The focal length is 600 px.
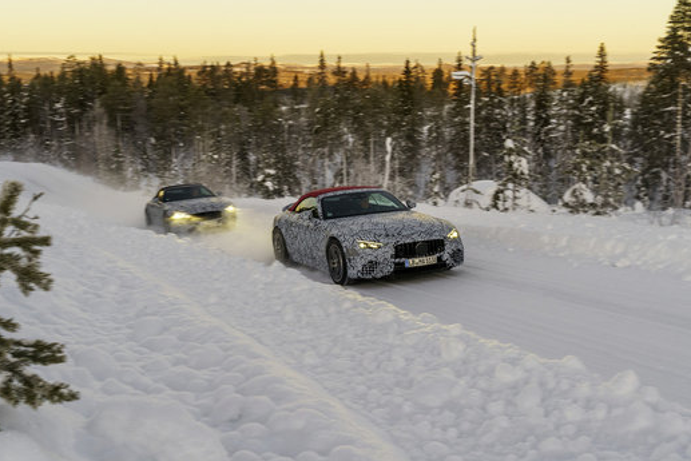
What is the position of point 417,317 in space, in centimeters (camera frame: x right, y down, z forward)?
(86, 103, 711)

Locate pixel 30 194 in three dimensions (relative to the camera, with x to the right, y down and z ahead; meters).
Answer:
(-22.20, -2.57, 43.31)

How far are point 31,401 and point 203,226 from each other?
13.5 m

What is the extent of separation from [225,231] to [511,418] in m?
12.8

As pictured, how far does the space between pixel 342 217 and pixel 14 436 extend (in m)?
7.88

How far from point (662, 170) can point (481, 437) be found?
5165 cm

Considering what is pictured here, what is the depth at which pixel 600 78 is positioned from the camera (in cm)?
7032

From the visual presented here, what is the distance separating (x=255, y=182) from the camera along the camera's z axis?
2699 inches

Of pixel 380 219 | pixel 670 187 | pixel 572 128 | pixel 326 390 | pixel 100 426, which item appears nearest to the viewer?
pixel 100 426

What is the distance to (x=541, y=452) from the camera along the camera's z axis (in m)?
3.79

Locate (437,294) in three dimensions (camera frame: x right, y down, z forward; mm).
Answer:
(1340, 926, 8642)

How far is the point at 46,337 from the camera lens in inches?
233

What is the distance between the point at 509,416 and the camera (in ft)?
14.2

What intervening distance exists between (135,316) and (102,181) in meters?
74.1

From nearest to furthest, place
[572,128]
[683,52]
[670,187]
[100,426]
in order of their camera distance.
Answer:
[100,426] < [683,52] < [670,187] < [572,128]

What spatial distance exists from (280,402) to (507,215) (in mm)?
12800

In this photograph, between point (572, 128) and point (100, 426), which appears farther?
point (572, 128)

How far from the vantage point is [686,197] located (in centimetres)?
5346

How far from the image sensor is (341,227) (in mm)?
9882

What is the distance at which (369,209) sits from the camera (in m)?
10.7

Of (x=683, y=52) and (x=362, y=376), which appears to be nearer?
(x=362, y=376)

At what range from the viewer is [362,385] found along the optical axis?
5.17 meters

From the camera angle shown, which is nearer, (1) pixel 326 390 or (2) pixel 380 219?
(1) pixel 326 390
